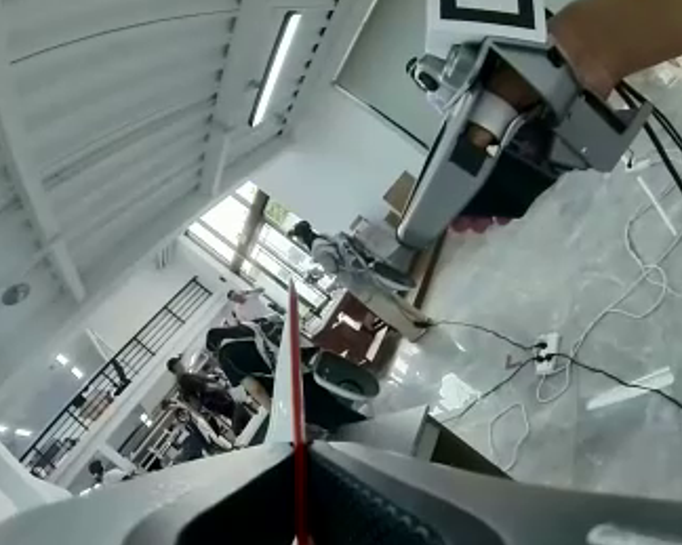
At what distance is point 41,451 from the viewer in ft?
15.75

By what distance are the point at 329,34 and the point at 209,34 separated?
2326 millimetres

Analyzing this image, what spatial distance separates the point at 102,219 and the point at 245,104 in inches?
80.35

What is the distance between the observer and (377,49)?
383.1cm

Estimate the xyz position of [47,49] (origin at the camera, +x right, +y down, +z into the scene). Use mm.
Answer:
(-1381, -1149, 989)

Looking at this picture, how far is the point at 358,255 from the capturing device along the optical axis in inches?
112.46

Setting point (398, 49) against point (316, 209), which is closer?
point (398, 49)

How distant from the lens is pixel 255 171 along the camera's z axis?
424.7 centimetres

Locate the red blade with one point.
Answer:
[299,476]

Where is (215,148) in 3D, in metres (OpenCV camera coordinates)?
(-1.290, -1.339, 3.089)

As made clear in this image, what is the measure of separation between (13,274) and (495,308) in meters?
3.53

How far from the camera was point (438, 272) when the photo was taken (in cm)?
382.7

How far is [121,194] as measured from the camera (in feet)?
7.59

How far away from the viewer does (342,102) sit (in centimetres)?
433.9

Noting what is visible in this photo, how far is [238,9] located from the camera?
2058mm

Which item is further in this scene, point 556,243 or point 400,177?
point 400,177

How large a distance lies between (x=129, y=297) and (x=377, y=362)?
6992 mm

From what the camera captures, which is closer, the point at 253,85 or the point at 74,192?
the point at 74,192
